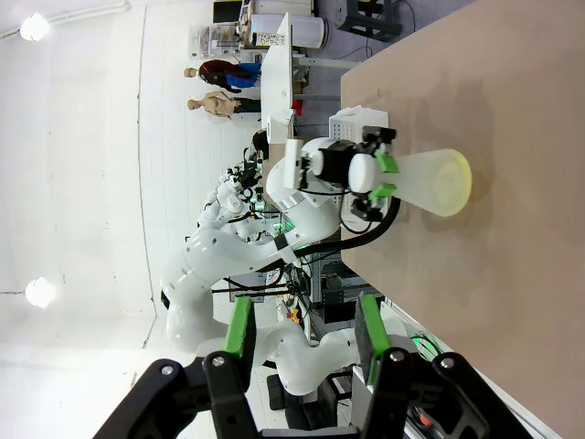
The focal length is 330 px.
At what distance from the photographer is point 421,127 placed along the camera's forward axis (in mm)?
596

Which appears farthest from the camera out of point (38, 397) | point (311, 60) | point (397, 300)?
point (38, 397)

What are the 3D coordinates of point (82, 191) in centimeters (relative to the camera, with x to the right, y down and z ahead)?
(-283.5, -45.4, 381.6)

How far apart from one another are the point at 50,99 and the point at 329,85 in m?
3.78

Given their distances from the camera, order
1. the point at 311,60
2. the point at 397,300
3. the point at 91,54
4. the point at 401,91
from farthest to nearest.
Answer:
the point at 91,54 > the point at 311,60 > the point at 397,300 > the point at 401,91

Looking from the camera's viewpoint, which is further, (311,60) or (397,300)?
(311,60)

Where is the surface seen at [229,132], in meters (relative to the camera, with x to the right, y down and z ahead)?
(-0.871, -1.271, 4.348)

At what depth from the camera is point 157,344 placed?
366.1 cm

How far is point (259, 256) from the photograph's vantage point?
68.0cm

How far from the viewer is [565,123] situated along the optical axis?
11.30 inches

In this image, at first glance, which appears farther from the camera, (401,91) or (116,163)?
(116,163)

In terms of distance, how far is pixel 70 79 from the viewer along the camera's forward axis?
3.54m

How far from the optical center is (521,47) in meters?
0.33

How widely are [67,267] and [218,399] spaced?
16.187 feet

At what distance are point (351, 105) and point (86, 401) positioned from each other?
3385mm

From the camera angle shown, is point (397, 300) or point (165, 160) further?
point (165, 160)

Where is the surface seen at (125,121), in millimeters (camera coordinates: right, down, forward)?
(-2238, -1387, 3879)

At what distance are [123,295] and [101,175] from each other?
168.6 centimetres

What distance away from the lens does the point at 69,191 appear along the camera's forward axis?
3751 millimetres

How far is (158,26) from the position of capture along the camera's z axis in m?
3.80

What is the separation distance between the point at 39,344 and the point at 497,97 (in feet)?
15.67

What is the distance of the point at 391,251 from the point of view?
29.36 inches

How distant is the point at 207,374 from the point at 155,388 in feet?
0.06
